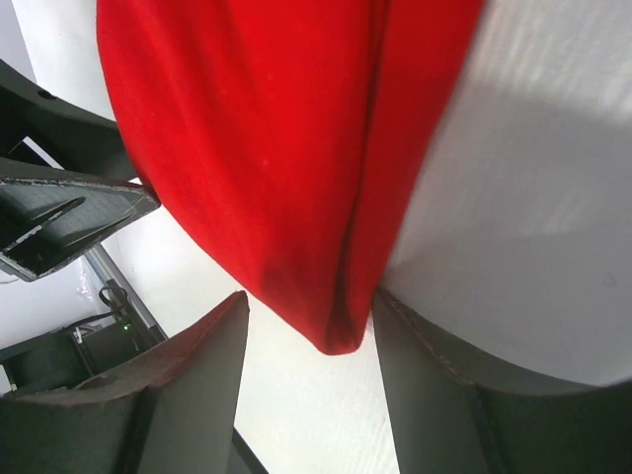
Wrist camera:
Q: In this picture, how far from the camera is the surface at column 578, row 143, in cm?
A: 8.3 cm
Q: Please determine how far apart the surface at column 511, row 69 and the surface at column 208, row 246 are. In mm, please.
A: 140 mm
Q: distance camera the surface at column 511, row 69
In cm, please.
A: 8.6 cm
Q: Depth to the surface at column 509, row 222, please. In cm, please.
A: 10.0 cm
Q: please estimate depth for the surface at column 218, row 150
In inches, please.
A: 6.0 in
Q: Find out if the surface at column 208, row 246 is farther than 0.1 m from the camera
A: yes
